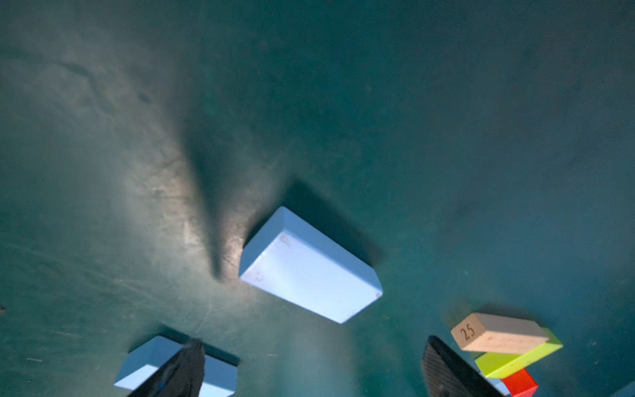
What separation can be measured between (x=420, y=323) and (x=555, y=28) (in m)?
0.158

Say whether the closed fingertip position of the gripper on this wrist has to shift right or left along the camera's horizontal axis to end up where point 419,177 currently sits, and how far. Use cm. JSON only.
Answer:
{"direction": "right", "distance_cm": 4.1}

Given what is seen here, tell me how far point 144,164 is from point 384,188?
0.083 meters

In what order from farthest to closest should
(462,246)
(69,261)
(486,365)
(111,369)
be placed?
(486,365) > (111,369) > (462,246) > (69,261)

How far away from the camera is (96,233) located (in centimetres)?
8.1

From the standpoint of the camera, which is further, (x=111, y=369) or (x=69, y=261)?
(x=111, y=369)

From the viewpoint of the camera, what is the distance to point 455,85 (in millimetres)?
69

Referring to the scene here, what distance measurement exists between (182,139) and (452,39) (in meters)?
0.082

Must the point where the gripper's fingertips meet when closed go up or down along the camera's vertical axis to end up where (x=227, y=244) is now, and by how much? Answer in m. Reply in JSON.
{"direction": "up", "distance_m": 0.035}

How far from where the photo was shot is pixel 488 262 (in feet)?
0.418

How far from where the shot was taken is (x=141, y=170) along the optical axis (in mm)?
70

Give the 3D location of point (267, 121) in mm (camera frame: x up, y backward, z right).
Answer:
(24, -67, -15)

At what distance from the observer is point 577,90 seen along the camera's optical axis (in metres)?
0.076

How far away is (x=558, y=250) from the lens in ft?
0.429

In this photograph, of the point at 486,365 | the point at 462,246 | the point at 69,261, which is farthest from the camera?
the point at 486,365

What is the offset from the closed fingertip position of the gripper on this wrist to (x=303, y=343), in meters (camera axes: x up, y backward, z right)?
(-0.037, -0.056, -0.008)

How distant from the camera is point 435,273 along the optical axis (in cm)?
12.6

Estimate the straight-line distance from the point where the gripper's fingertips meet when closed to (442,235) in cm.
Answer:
7.3

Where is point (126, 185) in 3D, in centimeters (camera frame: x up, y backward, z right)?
(0.6, -7.2, -6.2)

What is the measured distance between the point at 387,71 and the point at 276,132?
36 mm

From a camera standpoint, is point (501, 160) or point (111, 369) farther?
point (111, 369)

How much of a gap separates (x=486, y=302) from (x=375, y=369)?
0.356 feet

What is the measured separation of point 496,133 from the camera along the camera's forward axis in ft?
0.264

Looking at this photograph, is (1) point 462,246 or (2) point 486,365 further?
(2) point 486,365

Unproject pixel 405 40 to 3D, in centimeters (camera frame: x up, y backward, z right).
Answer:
(4.2, -6.0, 2.5)

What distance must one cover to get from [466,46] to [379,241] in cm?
7.2

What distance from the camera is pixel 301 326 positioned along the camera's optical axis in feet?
0.453
